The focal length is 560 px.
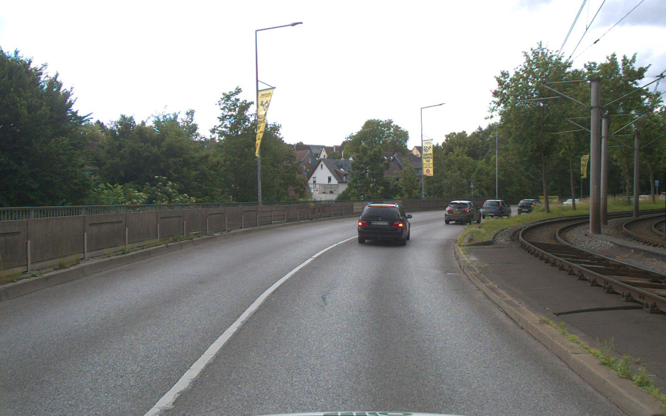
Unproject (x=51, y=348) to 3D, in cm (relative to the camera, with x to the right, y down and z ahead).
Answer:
(-293, 140, 573)

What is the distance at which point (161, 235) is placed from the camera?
16.2 meters

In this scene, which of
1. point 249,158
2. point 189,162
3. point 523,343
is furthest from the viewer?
point 249,158

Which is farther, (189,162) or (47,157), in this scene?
(189,162)

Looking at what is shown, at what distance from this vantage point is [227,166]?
3694 cm

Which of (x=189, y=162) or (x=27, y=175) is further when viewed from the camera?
(x=189, y=162)

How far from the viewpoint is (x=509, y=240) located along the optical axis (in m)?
20.7

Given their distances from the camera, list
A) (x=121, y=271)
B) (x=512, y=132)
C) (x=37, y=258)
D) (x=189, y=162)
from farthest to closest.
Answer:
1. (x=512, y=132)
2. (x=189, y=162)
3. (x=121, y=271)
4. (x=37, y=258)

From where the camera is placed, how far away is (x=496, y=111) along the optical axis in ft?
153

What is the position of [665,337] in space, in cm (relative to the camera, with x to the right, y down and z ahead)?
(337, 131, 576)

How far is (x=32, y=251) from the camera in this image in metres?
9.82

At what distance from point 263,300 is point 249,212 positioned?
56.0 ft

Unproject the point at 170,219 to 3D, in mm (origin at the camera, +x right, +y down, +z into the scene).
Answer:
(-5121, 434, 17111)

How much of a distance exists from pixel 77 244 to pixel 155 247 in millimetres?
3537

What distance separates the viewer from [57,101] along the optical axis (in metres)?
25.9

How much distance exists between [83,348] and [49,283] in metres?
4.23

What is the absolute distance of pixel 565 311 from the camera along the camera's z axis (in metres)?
7.39

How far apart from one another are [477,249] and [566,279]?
6967 mm

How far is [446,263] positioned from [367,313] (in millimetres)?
7435

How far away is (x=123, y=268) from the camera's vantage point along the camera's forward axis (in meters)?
12.1

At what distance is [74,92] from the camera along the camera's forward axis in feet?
89.3

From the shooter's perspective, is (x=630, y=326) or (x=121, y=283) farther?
(x=121, y=283)

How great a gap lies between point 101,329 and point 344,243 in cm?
1449
